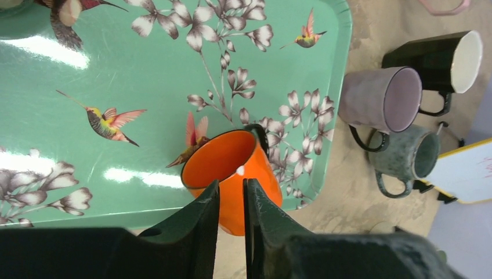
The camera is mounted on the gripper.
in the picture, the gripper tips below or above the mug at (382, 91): below
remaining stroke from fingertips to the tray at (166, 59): 15.5 cm
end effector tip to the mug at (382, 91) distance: 26.2 cm
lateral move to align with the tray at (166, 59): left by 7.8 cm
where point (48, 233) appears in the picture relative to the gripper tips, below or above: below
